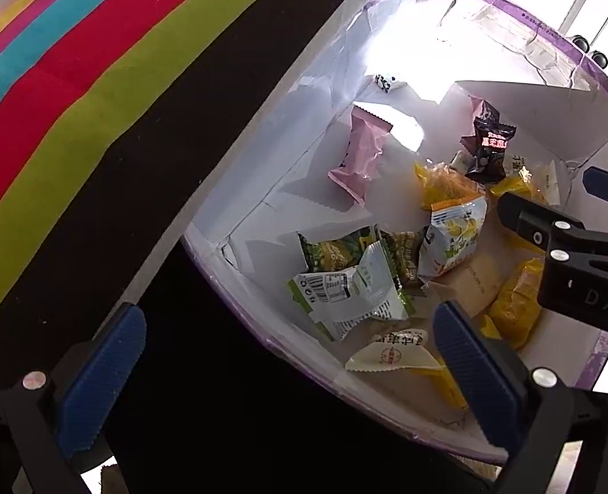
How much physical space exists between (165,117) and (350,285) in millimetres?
152

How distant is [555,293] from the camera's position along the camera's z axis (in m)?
0.099

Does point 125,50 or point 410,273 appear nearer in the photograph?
point 125,50

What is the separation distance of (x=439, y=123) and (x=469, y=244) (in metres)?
0.138

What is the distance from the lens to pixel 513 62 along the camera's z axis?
0.257 m

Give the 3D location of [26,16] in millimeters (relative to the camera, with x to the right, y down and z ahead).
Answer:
(-225, -178, 168)

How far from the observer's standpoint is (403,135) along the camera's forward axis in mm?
299

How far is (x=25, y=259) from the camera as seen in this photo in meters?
0.113

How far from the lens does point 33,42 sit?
0.508ft

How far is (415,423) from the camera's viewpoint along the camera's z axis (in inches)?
6.01

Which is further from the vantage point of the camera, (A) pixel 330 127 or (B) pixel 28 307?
(A) pixel 330 127

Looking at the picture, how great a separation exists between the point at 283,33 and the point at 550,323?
0.268 m

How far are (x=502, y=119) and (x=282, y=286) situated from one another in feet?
0.915

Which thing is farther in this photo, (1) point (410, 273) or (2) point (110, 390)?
(1) point (410, 273)

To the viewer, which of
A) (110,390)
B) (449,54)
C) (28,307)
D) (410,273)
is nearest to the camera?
(110,390)

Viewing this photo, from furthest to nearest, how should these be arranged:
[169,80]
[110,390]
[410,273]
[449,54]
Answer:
[449,54], [410,273], [169,80], [110,390]

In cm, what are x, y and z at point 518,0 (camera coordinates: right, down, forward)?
(29.4, -31.4, 31.2)

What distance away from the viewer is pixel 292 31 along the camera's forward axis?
0.149 metres

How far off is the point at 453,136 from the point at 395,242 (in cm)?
14.0

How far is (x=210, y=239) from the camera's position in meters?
0.244

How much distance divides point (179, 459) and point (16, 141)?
19.5 cm

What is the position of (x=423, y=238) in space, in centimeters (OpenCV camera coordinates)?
(8.8, -0.5, 24.7)

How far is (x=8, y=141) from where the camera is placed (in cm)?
13.0
